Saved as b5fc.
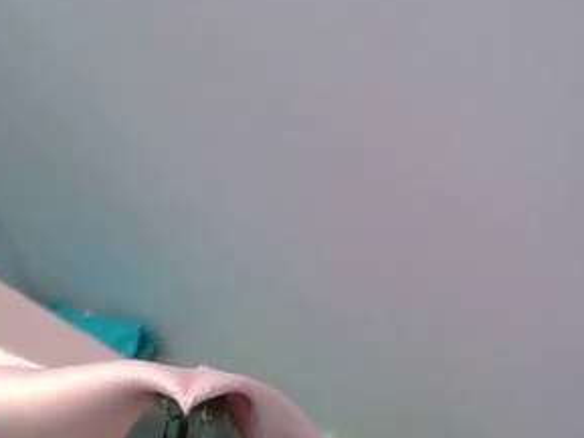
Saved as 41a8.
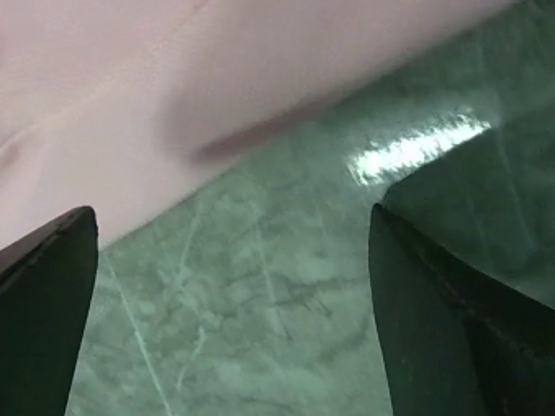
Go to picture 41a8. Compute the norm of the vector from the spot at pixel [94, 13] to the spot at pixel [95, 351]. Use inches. 6.5 inches.
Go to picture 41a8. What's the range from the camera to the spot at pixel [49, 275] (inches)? 4.5 inches.
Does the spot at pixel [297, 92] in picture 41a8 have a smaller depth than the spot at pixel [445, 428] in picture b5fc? Yes.
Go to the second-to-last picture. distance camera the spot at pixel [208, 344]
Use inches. 33.6 inches.
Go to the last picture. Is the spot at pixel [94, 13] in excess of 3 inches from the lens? Yes.
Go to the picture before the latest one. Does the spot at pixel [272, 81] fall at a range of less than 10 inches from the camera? No.
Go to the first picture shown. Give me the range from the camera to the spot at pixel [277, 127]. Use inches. 23.1 inches.
